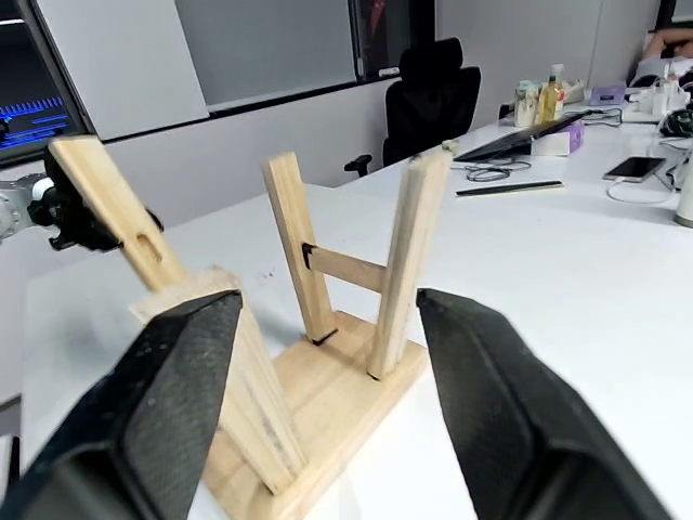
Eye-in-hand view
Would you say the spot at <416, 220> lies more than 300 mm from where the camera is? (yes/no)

No.

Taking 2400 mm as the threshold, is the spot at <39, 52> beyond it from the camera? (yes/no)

No.

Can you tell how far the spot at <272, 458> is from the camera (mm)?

223

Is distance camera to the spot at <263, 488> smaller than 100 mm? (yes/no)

No.

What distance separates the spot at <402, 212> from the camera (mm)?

219

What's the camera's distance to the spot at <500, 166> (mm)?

862

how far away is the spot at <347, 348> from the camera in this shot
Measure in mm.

363

